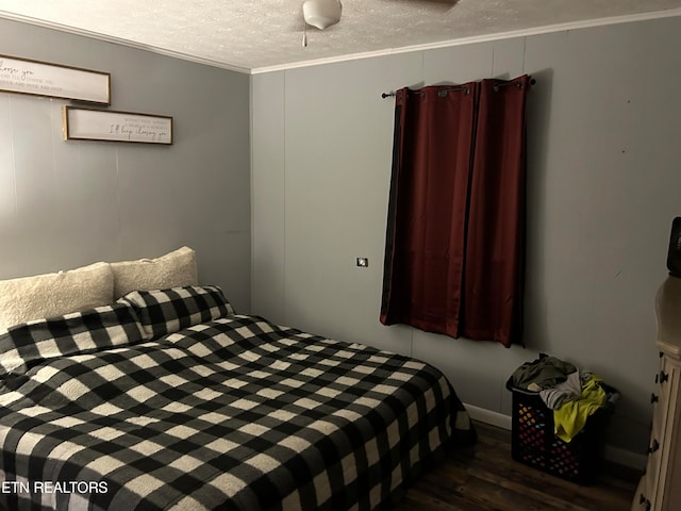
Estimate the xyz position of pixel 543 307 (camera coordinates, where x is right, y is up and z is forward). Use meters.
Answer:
(1.16, -0.30, 3.02)

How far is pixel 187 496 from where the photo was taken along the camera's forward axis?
167 cm

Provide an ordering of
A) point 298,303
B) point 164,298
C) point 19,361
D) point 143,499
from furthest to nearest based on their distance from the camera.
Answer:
1. point 298,303
2. point 164,298
3. point 19,361
4. point 143,499

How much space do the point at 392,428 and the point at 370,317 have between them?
4.43 feet

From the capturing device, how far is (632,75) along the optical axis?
2650 mm

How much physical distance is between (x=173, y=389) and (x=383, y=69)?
233 centimetres

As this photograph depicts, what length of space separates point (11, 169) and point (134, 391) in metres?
1.43

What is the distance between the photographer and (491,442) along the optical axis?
3.05m

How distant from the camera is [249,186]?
4.20 m

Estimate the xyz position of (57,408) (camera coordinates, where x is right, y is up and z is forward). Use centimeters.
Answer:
(-121, -65, 226)

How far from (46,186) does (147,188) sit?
0.63 meters

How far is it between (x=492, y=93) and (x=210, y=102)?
201cm

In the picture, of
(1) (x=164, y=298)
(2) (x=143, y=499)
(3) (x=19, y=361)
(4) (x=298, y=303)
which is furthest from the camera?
(4) (x=298, y=303)

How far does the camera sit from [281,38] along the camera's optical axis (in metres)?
3.15

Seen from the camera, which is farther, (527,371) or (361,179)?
(361,179)

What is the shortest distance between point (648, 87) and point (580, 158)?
45 centimetres

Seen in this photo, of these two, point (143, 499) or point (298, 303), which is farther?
point (298, 303)

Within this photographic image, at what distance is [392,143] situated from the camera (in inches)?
136

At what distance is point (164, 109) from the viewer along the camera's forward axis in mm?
3547

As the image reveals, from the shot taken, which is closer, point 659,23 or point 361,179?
point 659,23

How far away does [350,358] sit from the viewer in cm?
298

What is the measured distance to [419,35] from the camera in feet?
10.1

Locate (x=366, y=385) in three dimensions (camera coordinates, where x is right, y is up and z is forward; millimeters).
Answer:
(128, -642, 2602)
